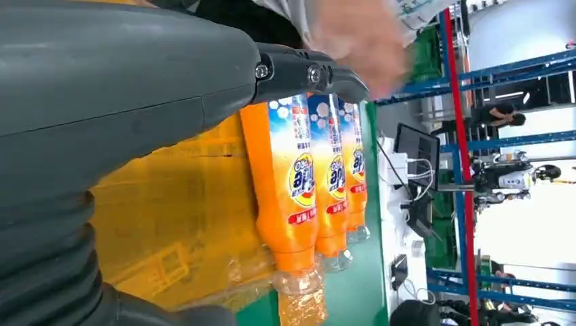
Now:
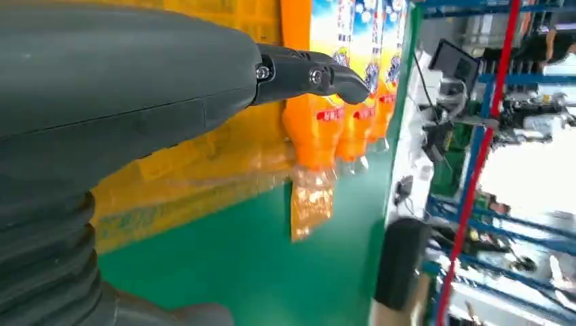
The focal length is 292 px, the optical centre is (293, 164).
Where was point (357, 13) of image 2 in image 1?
[313, 122]
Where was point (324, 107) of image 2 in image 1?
[294, 210]
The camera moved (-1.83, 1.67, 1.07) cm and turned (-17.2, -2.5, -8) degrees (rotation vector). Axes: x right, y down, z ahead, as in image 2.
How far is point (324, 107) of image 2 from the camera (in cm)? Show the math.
Match in image 1: (294, 210)
Lens distortion: small
Without the rotation = (294, 210) rotated by (17.2, 2.5, 8) degrees = (307, 123)
Parallax in x = 307 - 324 = -17 px
Pixels from centre = 307 - 293 = 14 px
Depth = (focal length * move right - pixels from centre * move ahead) / parallax = (292 * (-1.83) - 14 * 1.07) / (-17) = (-534.36 - 14.98) / (-17) = -549.34 / (-17) = 32.3 cm
